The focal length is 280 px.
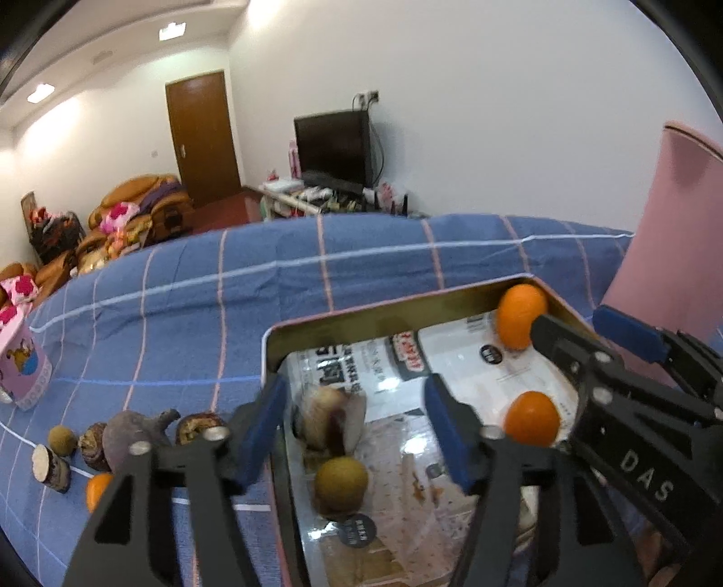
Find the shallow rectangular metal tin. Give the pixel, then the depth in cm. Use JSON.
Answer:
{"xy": [343, 316], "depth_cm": 16.8}

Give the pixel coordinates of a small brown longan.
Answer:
(61, 440)

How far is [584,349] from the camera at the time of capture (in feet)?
0.275

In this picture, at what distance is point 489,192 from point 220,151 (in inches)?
153.93

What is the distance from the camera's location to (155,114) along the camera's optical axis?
7.683 feet

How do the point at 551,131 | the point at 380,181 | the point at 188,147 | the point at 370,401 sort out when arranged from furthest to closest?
the point at 188,147
the point at 380,181
the point at 551,131
the point at 370,401

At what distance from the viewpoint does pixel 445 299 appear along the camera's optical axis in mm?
182

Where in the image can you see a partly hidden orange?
[97,492]

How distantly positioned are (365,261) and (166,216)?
3161mm

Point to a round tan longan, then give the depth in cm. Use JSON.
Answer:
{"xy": [341, 483], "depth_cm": 10.6}

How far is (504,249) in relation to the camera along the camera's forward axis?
21.9cm

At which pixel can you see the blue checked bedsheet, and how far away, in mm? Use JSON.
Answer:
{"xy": [180, 289], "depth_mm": 211}

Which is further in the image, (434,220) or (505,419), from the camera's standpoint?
(434,220)

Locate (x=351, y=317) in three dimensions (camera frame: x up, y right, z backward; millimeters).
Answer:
(-5, -1, -171)

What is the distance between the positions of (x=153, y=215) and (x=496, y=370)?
3.287m

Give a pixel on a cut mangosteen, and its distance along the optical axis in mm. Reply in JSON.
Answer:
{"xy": [329, 417], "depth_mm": 123}

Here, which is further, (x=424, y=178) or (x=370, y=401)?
(x=424, y=178)

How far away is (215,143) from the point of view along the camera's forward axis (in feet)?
10.440

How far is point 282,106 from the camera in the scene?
197.4 cm

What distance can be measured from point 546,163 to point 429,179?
0.603m

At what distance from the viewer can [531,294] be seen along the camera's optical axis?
0.165 m

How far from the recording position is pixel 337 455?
0.406 ft

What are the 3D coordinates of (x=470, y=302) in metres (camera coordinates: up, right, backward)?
(0.004, 0.086, -0.191)
